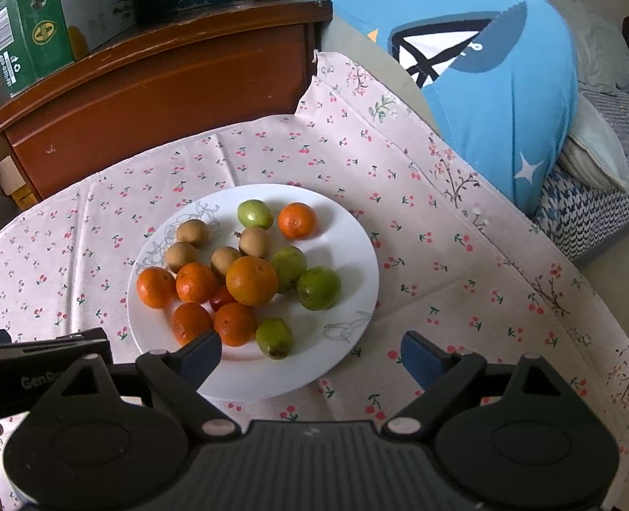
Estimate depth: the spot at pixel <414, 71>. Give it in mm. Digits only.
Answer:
217
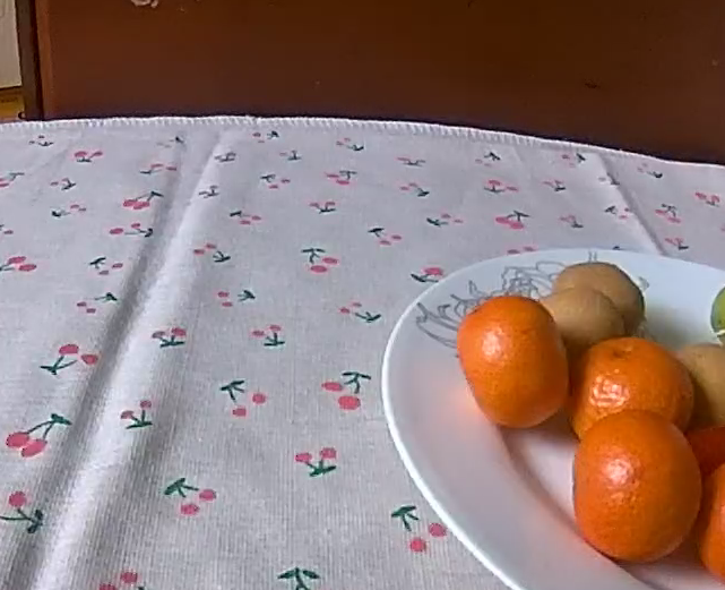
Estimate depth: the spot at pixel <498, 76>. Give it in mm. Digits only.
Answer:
429
